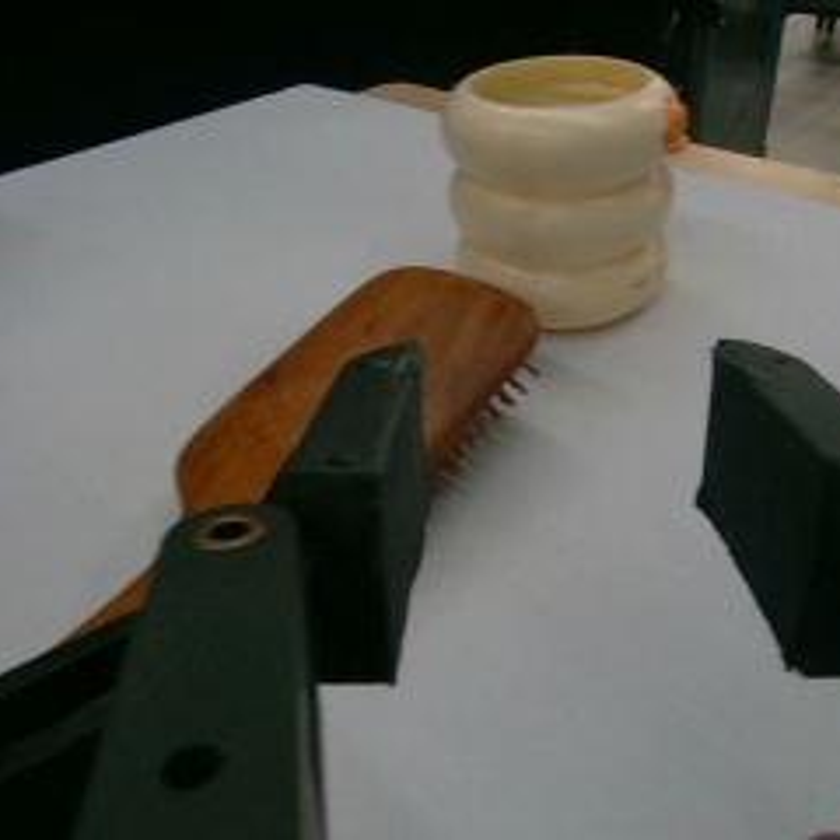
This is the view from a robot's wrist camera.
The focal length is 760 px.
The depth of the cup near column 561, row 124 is 0.29 meters.
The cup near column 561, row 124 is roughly 0.10 meters across.
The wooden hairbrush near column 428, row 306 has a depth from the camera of 0.27 meters.
